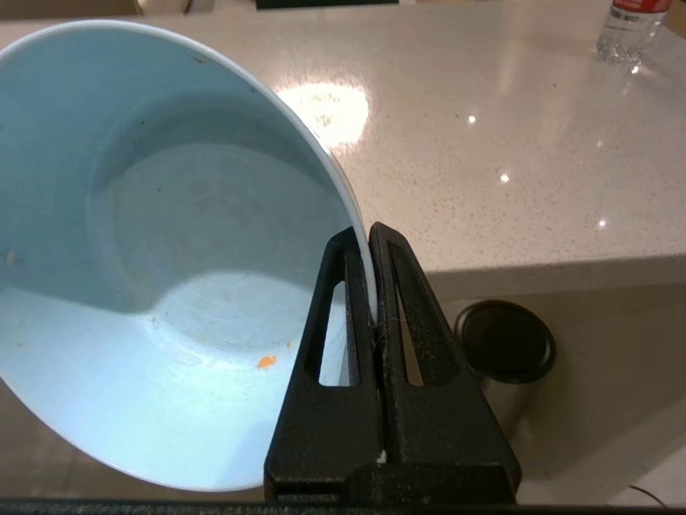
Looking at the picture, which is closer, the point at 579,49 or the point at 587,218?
the point at 587,218

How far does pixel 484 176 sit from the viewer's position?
450 millimetres

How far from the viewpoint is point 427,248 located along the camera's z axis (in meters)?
0.379

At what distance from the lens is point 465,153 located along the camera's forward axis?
475 millimetres

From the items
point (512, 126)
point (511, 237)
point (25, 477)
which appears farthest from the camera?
point (25, 477)

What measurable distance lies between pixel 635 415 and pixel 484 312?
0.329 metres

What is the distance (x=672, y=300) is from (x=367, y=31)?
23.31 inches

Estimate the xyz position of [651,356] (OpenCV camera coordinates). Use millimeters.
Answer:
(472, 152, 715)

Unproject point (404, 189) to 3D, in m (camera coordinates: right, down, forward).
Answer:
(0.057, -0.063, 0.432)

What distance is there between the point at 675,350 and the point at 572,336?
0.826 ft

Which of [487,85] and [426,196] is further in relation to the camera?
[487,85]

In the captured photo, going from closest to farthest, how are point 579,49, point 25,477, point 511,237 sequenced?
point 511,237 < point 579,49 < point 25,477

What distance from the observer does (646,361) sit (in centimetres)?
72.9

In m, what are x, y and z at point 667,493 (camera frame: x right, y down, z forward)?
(0.729, 0.531, 1.046)

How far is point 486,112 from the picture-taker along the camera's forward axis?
53.2 cm

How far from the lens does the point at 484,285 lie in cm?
37.2

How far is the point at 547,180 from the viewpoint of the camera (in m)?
0.446

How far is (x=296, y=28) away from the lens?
2.317ft

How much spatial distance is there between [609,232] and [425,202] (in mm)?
157

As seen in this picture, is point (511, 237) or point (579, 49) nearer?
point (511, 237)

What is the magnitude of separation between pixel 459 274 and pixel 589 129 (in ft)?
0.915

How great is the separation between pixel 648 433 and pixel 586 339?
7.41 inches

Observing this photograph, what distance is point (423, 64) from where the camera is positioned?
0.622m
